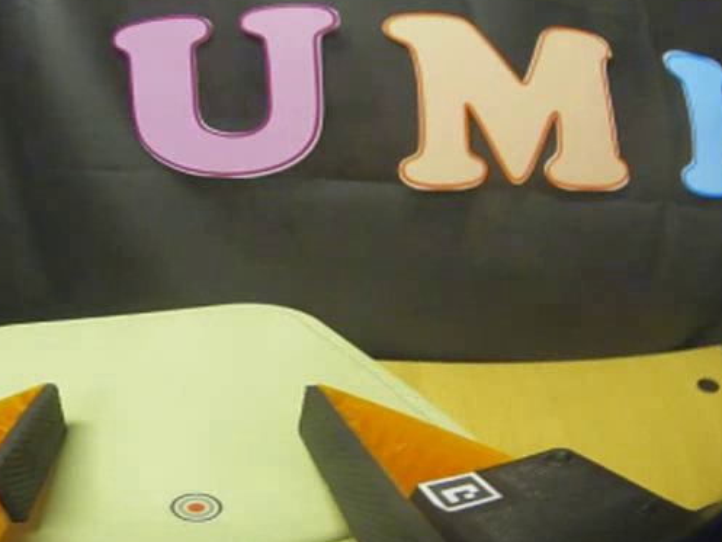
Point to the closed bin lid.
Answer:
[156, 397]

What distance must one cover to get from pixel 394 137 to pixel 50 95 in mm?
527

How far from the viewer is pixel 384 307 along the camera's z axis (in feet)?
2.334

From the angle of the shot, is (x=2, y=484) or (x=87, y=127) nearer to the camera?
(x=2, y=484)

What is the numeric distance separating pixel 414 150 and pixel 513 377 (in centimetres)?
44.4

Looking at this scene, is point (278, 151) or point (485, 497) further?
point (278, 151)

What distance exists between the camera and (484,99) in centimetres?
57.7

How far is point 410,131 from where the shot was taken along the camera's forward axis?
59.2cm

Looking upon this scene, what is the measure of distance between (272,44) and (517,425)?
0.684 meters

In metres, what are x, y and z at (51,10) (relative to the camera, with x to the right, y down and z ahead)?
(-0.439, -0.465, 0.476)

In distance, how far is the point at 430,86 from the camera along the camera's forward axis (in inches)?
22.26

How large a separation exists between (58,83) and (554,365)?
992mm

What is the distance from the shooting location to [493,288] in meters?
0.707

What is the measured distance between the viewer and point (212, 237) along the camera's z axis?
2.138 ft

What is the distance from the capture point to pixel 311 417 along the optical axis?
15.2cm

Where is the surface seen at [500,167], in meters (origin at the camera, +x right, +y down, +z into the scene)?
(0.208, -0.154, 0.621)

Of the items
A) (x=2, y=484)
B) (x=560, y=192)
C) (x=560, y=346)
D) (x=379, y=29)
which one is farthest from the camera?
(x=560, y=346)

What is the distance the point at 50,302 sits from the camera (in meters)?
0.691
